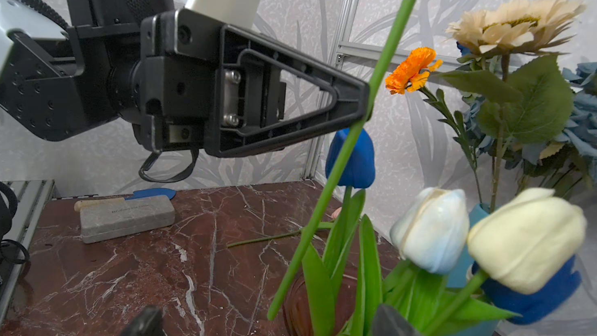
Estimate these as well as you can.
Q: If the white tulip near (430, 232) and the grey block near (108, 220) were moved into a crowded drawer, which would need the smaller clear patch, the white tulip near (430, 232) or the grey block near (108, 220)?
A: the white tulip
Q: If a photographer sorted just the grey block near (108, 220) and the white tulip near (430, 232) into near and far layers, would the grey block near (108, 220) go in the background or the foreground?
A: the background
Q: Placing cropped thumbnails of the grey block near (108, 220) and the blue tulip near (535, 304) side by side in their original left-to-right order, which would be at the right end, the grey block near (108, 220) or the blue tulip near (535, 304)?
A: the blue tulip
Q: If your eyes travel up the frame, which of the white tulip near (430, 232) or the blue tulip near (535, 304) is the final one they meet?
A: the white tulip
Q: Which item needs only a narrow doorway for the arm to carry it through, the white tulip near (430, 232) or the grey block near (108, 220)?
A: the white tulip
Q: In pixel coordinates where y counts downward from the top row, which of the white tulip near (430, 232) or the blue tulip near (535, 304) has the larger y value?
A: the blue tulip
